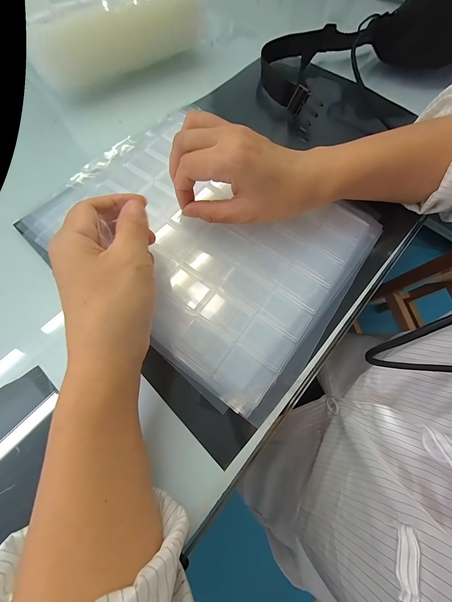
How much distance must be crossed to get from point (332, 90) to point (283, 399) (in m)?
0.50

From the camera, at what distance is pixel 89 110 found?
0.37 metres

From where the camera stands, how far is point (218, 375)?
19.1cm

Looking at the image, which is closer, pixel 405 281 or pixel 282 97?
pixel 282 97

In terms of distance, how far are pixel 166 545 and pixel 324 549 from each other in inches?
6.75

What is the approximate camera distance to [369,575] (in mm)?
153

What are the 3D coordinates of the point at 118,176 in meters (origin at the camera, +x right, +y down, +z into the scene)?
(-0.115, -0.134, 0.258)

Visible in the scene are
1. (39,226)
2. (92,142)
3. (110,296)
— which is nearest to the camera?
(110,296)

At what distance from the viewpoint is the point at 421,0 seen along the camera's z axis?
320 mm

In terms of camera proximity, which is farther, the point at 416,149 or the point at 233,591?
the point at 233,591

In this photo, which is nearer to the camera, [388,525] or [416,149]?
[388,525]

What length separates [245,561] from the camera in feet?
1.20

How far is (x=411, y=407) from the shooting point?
20.3 centimetres

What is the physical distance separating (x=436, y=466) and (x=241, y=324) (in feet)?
0.53

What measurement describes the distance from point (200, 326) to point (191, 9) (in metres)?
0.44

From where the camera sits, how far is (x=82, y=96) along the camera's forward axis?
1.149 feet

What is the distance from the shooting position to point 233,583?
34.1 cm

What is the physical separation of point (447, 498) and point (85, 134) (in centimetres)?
58.9

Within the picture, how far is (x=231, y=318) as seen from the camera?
20.5cm

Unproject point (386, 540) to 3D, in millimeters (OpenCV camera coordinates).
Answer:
(102, 152, 153)

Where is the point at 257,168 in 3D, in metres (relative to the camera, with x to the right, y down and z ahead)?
(0.024, -0.099, 0.181)

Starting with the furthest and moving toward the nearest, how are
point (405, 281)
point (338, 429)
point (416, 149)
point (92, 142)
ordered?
point (405, 281) → point (92, 142) → point (338, 429) → point (416, 149)

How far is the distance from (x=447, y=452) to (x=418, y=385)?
3.25 inches
